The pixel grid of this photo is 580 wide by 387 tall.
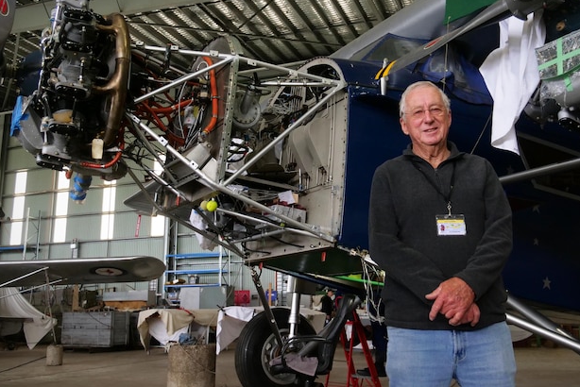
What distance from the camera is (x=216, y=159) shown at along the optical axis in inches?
159

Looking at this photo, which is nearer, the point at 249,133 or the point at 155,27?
the point at 249,133

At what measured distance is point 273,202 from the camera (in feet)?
15.4

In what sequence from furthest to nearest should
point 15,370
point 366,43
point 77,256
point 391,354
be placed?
point 77,256 → point 15,370 → point 366,43 → point 391,354

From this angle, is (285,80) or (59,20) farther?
(285,80)

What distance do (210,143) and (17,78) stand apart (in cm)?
159

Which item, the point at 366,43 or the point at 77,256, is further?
the point at 77,256

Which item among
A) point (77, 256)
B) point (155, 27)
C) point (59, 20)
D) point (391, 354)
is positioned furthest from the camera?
point (77, 256)

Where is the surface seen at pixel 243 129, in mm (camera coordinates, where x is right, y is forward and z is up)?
(-352, 4332, 484)

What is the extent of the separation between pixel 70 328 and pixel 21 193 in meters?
12.8

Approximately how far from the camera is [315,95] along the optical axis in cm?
446

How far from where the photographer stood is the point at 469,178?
2.09 meters

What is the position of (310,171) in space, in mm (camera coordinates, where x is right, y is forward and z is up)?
(164, 4557, 178)

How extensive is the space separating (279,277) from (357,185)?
57.9 feet

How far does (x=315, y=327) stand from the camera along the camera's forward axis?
1337 cm

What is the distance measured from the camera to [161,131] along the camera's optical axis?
4.61 meters

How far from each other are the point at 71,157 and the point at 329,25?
37.2ft

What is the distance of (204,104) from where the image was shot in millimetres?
4325

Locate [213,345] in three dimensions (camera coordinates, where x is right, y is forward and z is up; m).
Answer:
(-0.97, 7.28, -1.92)

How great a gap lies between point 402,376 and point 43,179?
25.5m

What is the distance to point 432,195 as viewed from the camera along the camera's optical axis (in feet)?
6.81

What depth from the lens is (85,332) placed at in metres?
14.3

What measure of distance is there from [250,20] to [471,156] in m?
12.5
